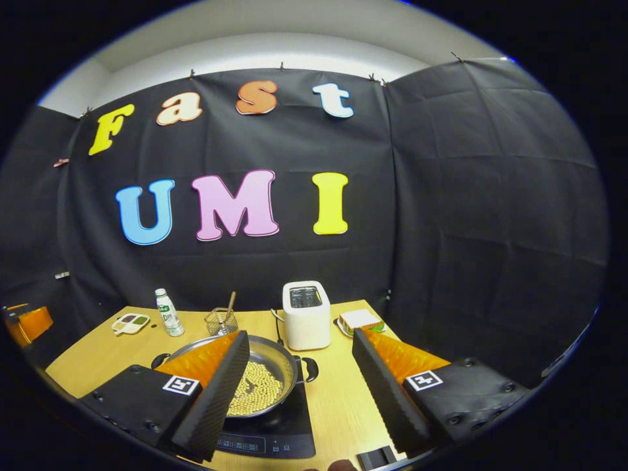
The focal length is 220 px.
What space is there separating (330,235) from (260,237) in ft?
1.092

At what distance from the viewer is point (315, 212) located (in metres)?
0.999

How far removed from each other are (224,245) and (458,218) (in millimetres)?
1074

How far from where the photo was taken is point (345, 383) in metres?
0.386

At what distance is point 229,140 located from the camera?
853mm

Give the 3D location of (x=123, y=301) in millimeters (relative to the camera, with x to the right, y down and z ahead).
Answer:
(-989, 388, 712)

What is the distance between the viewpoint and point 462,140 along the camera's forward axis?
0.703 meters

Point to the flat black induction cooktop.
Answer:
(277, 435)

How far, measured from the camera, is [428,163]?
35.88 inches

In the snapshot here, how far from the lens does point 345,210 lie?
1037mm

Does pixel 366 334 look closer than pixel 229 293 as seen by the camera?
Yes

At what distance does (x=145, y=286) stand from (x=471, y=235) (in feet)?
5.076

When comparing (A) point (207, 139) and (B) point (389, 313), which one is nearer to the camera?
(A) point (207, 139)

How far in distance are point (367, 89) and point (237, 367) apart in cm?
160.2

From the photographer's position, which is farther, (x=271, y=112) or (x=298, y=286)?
(x=271, y=112)

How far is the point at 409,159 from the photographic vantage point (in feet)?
3.349

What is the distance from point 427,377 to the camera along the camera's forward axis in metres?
0.061

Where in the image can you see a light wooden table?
(336, 405)

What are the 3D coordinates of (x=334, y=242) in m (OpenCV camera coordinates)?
(0.102, 0.038, 1.035)
